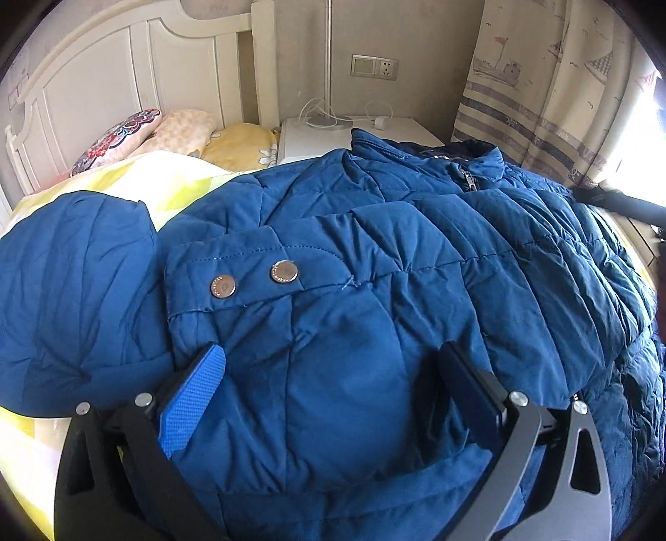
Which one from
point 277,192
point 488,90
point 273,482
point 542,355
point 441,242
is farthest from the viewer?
point 488,90

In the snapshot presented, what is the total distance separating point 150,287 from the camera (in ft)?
0.408

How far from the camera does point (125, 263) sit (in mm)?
114

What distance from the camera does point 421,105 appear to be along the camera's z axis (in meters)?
0.836

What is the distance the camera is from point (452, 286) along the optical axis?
0.130 metres

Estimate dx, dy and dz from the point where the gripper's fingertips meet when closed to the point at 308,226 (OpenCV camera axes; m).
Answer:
(-0.014, -0.063, 0.019)

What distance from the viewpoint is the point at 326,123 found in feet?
2.453

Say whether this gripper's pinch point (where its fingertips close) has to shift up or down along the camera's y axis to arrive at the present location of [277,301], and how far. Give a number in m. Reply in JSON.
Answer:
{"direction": "up", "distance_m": 0.022}

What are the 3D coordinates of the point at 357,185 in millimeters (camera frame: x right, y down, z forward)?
(21, -73, 205)

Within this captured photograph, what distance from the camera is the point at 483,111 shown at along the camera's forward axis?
0.579 m

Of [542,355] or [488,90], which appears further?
[488,90]

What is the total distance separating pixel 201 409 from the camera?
0.265 ft

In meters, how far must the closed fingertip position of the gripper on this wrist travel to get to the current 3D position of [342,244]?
0.052

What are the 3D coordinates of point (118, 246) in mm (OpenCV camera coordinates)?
(-130, -17, 115)

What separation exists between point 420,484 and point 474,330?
7.9cm

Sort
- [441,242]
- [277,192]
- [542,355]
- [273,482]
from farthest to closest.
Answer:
[277,192] > [441,242] > [542,355] > [273,482]

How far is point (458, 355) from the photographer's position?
9.3cm

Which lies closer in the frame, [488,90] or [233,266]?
[233,266]

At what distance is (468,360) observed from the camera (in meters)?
0.088

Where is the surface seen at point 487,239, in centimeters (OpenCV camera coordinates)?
(10.3, -2.3, 14.9)

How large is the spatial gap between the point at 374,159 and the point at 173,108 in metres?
0.886

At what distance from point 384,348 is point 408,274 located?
0.044m

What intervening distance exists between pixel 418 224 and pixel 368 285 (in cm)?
5.6

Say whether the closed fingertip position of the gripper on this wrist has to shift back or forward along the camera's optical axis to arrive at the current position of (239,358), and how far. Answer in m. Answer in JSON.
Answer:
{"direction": "back", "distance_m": 0.024}

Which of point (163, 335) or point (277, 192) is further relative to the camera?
point (277, 192)

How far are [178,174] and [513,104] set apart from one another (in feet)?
2.874

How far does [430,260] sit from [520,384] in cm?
8.6
